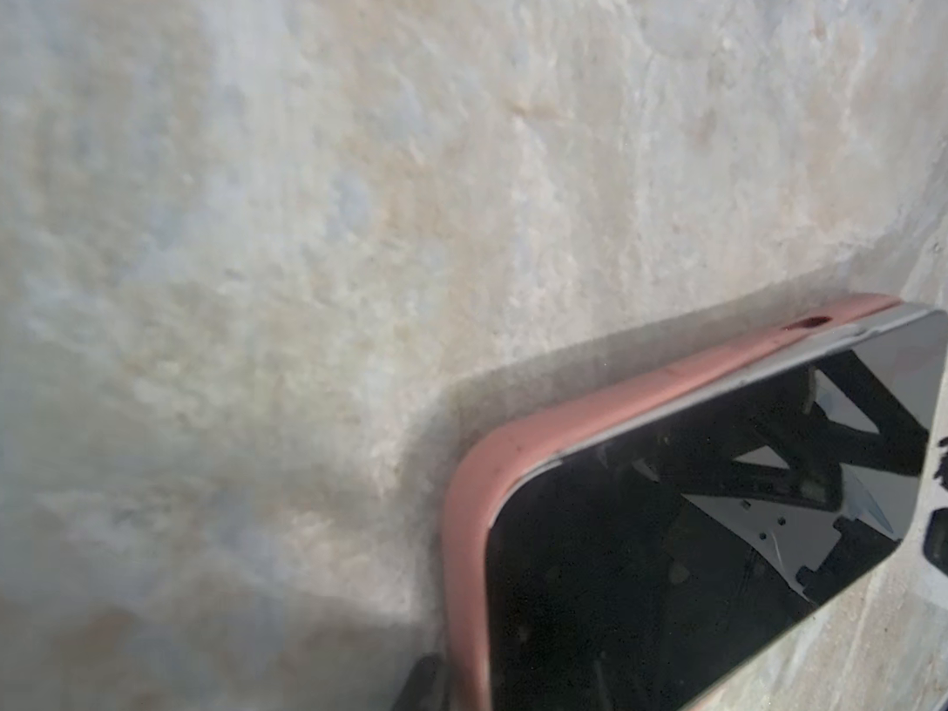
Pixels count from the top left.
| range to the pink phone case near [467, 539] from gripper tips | 1.1 inches |
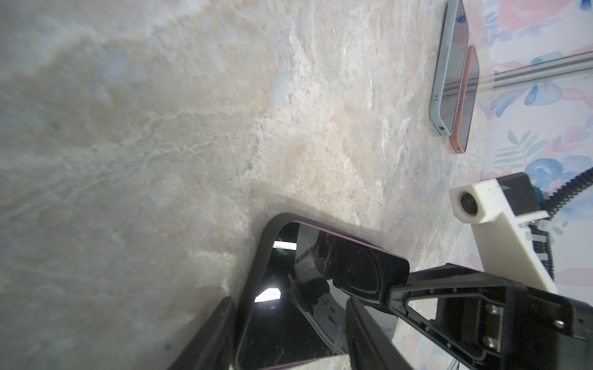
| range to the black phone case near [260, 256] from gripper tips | 1.0 inches |
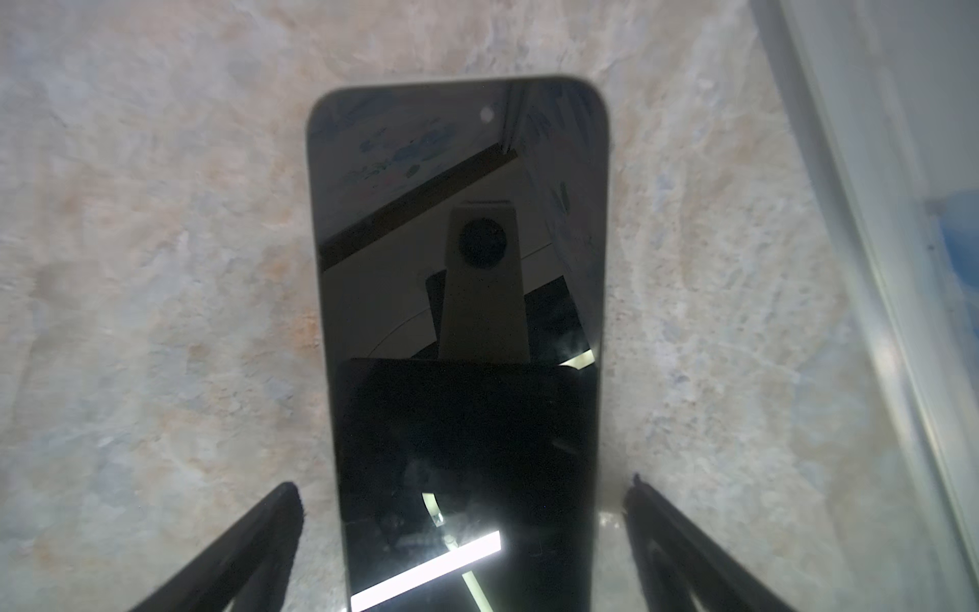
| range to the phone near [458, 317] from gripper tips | 1.9 inches |
